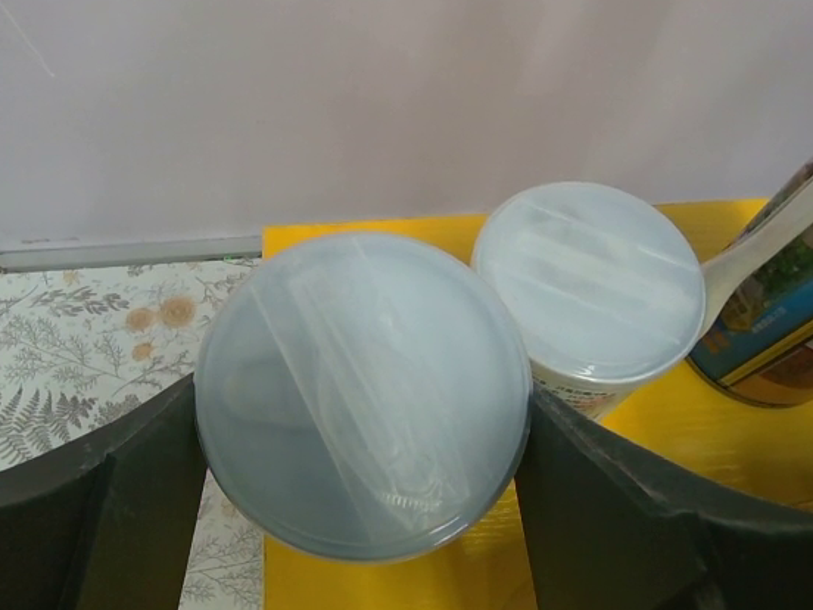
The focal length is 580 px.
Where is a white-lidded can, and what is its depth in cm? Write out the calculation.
Position in the image: (592, 270)
Edges: (526, 190), (657, 376)
Apparent size = √((657 - 526)² + (376 - 190)²) = 228 px
Real size ≈ 6.7 cm
Distance from the camera = focal length × real size / apparent size = 580 × 6.7 / 228 = 17.0 cm
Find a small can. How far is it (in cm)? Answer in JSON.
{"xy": [769, 351], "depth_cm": 19.1}
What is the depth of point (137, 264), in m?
0.652
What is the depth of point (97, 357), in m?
0.598
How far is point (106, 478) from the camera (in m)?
0.087
